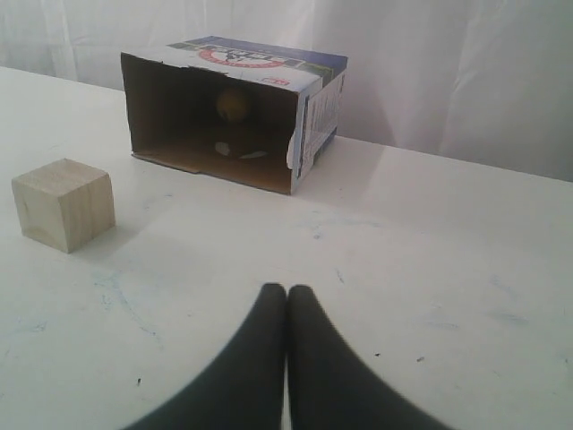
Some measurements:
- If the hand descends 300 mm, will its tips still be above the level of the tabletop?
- nope
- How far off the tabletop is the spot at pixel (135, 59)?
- 131 mm
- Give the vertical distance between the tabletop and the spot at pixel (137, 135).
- 26 mm
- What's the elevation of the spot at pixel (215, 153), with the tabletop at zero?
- 0 mm
